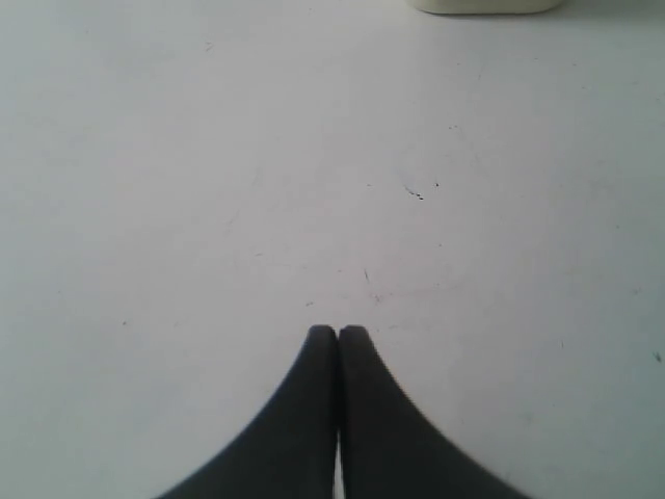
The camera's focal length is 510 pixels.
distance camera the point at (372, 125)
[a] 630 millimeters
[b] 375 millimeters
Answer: b
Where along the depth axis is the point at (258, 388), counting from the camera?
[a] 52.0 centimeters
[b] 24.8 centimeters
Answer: b
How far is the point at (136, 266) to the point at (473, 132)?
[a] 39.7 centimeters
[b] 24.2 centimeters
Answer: b
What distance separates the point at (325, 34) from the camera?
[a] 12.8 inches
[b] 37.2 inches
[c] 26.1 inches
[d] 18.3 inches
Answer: d
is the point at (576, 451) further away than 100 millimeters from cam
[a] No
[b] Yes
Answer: b
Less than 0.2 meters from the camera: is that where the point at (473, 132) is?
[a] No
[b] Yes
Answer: a
